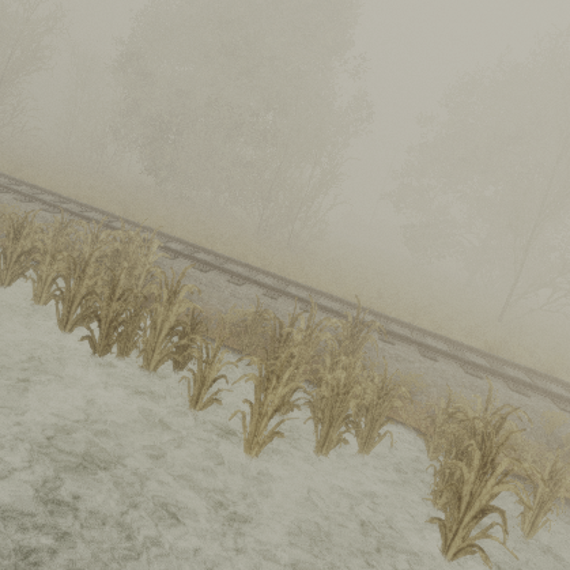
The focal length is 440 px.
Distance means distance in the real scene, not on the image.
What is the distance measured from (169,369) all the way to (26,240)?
148 inches

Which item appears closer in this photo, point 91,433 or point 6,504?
point 6,504

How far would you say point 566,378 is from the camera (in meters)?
15.0

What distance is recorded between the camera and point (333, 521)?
5.89 metres

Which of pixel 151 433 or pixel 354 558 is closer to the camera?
pixel 354 558

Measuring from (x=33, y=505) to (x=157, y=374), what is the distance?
329cm

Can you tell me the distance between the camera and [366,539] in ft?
19.1

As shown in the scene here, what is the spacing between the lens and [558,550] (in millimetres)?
7086

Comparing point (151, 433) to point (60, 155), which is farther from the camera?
point (60, 155)

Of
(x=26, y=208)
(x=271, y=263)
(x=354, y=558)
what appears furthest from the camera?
(x=271, y=263)

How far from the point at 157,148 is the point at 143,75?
14.7 ft

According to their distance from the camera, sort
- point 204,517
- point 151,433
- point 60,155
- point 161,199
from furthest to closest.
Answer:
point 60,155 → point 161,199 → point 151,433 → point 204,517

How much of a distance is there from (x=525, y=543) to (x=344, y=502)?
2663 millimetres

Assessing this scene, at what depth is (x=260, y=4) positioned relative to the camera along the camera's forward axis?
2282 centimetres

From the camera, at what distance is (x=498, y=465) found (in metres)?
5.57

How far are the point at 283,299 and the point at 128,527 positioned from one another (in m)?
7.30

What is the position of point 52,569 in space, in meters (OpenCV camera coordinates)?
(-2.03, 2.42, 3.91)

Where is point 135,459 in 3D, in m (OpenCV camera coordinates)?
(-1.88, 2.11, 5.54)

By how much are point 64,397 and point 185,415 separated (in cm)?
178

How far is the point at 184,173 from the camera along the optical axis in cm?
2461

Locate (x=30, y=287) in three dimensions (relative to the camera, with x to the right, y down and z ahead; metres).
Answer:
(-5.53, 0.04, 8.99)

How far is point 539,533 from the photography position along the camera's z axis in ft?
23.9
